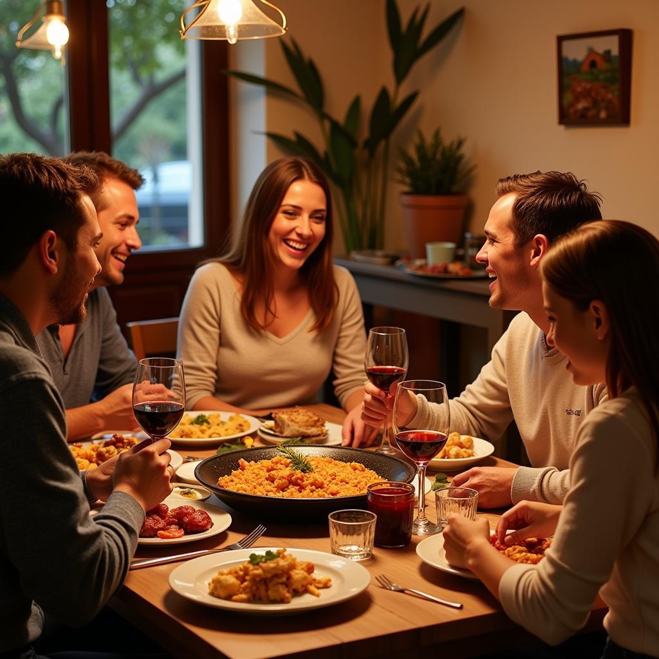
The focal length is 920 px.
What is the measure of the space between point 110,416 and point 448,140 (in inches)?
102

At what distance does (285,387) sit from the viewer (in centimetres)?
288

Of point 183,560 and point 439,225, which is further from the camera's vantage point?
point 439,225

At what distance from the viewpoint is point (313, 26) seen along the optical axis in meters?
4.50

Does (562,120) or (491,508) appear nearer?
(491,508)

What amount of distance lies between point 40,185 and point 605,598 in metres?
1.08

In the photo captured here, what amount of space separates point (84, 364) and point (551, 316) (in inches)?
63.5

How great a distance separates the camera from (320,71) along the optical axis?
4.56 m

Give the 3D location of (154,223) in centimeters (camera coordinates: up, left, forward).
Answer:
(53, 89, 465)

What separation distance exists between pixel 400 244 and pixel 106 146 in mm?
1520

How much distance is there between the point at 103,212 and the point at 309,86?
1.97m

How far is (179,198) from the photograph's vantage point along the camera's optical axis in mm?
4730

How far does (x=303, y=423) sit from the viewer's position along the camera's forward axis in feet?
7.29

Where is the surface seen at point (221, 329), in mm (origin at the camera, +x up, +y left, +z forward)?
(-1, 337, 2857)

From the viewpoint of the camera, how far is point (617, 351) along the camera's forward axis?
52.7 inches

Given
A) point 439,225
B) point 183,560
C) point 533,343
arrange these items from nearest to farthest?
point 183,560 → point 533,343 → point 439,225

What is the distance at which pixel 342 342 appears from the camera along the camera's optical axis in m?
2.97

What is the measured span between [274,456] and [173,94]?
309 centimetres

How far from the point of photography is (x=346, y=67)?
4.64 metres

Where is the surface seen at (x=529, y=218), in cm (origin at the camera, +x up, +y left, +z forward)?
(25, -44, 204)

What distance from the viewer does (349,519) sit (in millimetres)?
1571

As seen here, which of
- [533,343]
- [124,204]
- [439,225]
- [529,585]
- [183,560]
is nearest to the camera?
[529,585]

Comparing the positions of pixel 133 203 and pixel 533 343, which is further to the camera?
pixel 133 203
